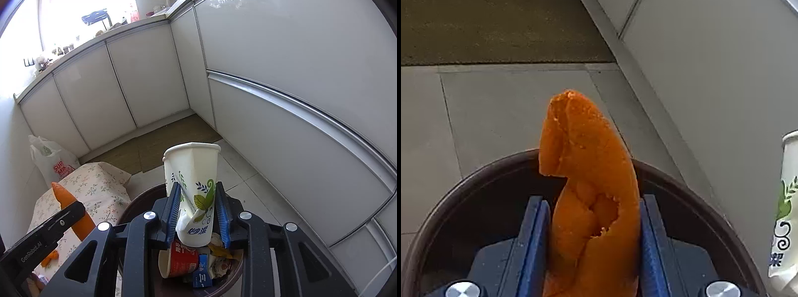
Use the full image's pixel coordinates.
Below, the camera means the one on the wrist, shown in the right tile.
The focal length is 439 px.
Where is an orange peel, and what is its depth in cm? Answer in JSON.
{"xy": [589, 202], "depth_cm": 10.6}
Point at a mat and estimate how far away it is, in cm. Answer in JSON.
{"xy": [471, 11], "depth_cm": 87.5}
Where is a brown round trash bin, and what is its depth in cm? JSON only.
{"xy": [713, 224], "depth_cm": 33.1}
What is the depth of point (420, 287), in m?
0.224
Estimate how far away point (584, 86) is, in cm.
84.2
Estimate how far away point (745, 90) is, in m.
0.569
